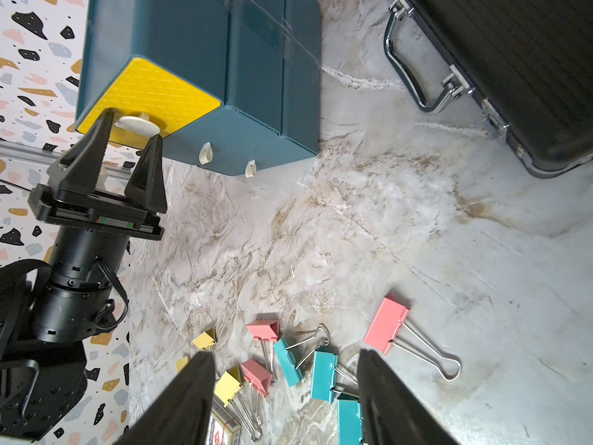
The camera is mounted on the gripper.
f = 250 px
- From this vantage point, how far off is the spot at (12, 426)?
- Estimated at 21.1cm.
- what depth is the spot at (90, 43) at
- 27.0cm.
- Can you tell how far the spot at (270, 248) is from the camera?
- I'd estimate 37.5cm.
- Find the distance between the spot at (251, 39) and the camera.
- It's about 23.4cm away.
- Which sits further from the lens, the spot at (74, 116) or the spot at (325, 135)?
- I'd go with the spot at (74, 116).
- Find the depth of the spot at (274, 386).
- Somewhere near 34.9cm.
